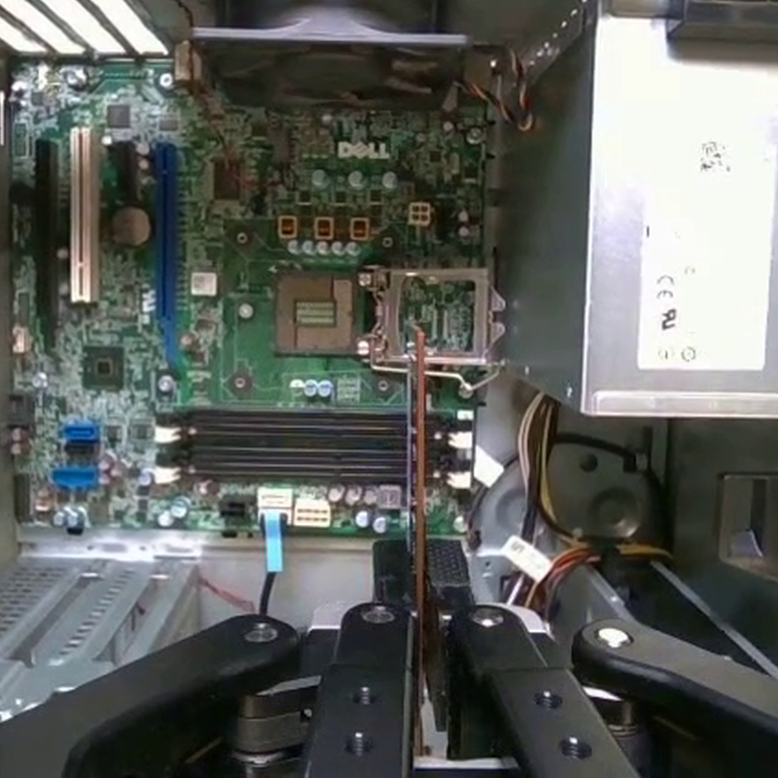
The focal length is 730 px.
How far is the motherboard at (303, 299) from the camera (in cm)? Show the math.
True span ≈ 24.4 cm
Endpoints: (13, 293), (488, 304)
Span in the image = √((488 − 13)² + (304 − 293)²) = 475 px
Depth = focal length × true span ÷ span in the image = 730 × 24.4 ÷ 475 = 37.5 cm
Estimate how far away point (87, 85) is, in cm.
36.9
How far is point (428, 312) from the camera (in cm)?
37.9
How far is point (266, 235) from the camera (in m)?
0.375
